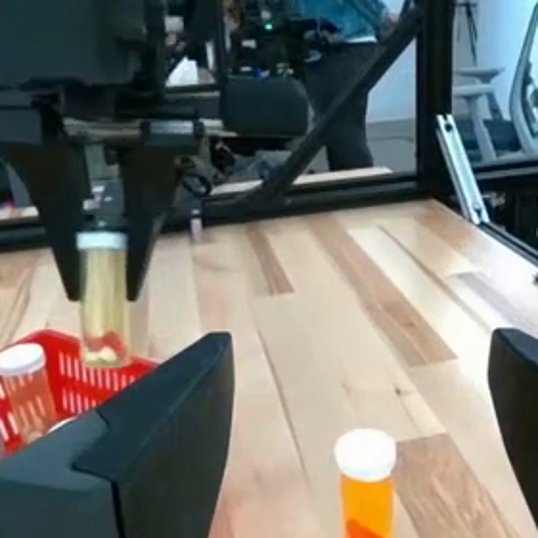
<question>Which way should the white cap at column 368, row 445 be pushed to move it toward the middle of the photo, left or right?
Options: right | left</question>
<answer>left</answer>
<question>Seen through the back of a slide of this image, which side holds the basket at column 83, row 385, left or right?
Options: left | right</question>
<answer>right</answer>
